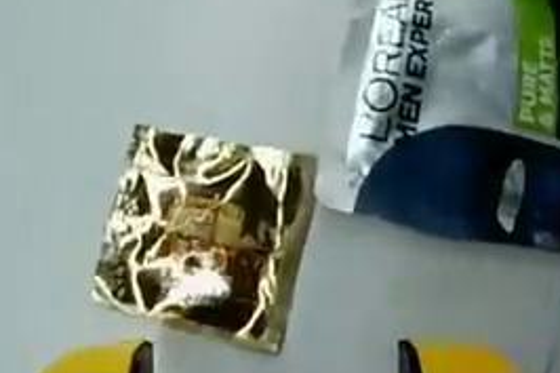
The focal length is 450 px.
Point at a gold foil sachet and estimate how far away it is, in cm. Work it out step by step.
Location: (207, 226)
Endpoints: (110, 214), (299, 256)
Apparent span = √((299 − 110)² + (256 − 214)²) = 194 px
Physical span ≈ 6.4 cm
Distance from the camera = focal length × physical span / apparent span = 450 × 6.4 / 194 = 14.8 cm
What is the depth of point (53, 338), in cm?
13.4
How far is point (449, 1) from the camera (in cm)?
15.3
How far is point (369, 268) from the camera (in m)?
0.13
